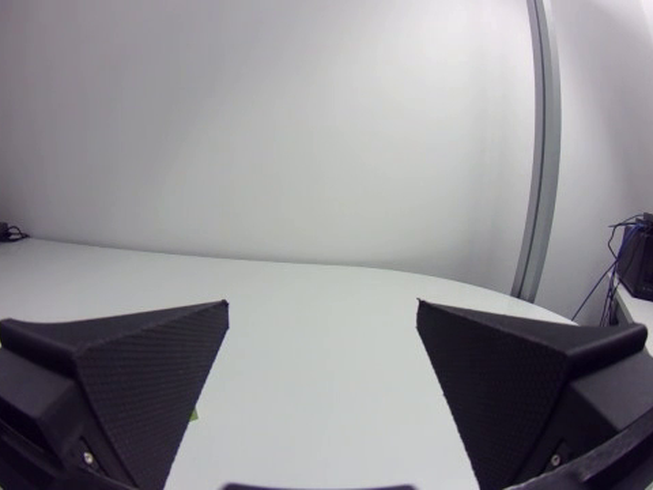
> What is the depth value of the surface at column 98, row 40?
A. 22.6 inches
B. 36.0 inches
A
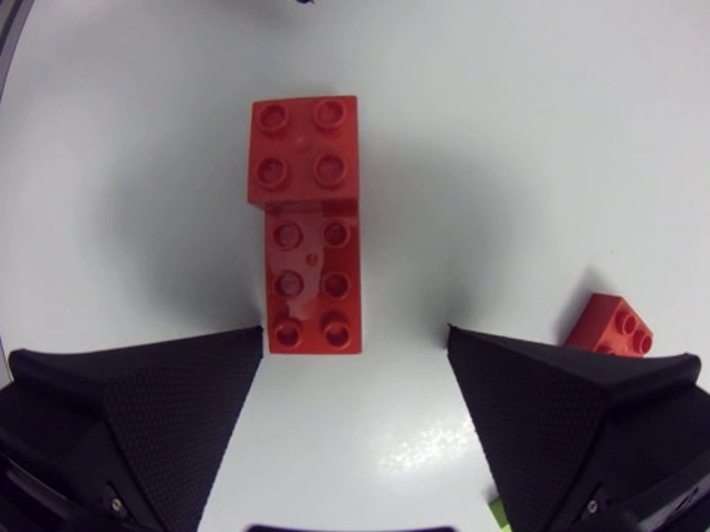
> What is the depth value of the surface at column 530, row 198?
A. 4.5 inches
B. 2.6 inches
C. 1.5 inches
A
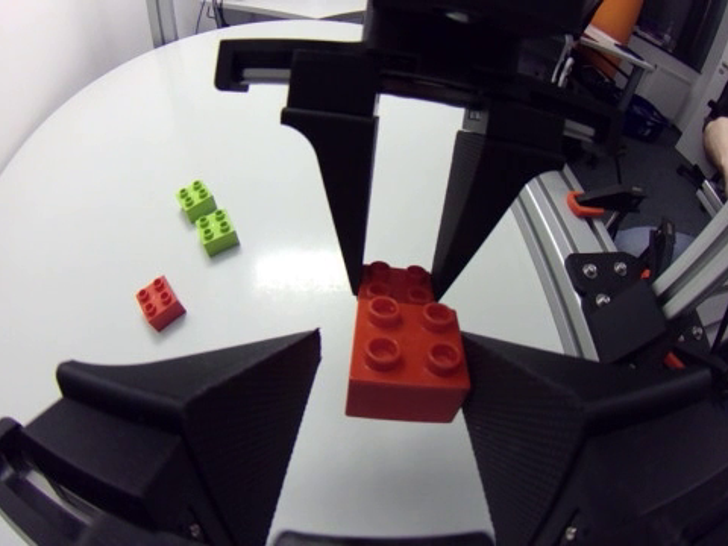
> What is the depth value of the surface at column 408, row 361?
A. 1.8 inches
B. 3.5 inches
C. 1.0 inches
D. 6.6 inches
B
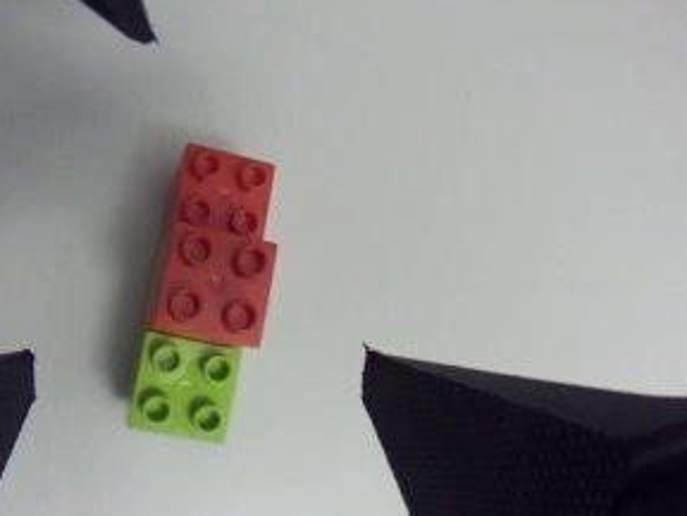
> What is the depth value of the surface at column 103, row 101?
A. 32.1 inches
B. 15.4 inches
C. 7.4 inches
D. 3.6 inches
C
